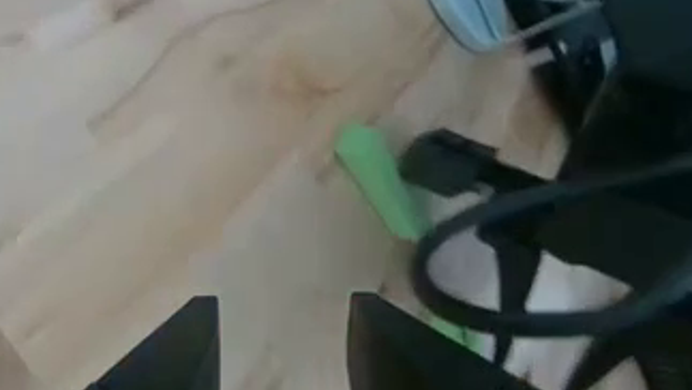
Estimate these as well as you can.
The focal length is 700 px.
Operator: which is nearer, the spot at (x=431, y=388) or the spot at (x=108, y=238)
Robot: the spot at (x=431, y=388)
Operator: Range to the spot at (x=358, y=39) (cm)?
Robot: roughly 35.9 centimeters
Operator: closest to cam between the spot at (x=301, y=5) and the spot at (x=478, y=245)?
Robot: the spot at (x=301, y=5)
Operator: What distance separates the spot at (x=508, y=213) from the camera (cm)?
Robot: roughly 29.7 centimeters
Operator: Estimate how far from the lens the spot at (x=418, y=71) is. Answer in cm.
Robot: roughly 40.2 centimeters
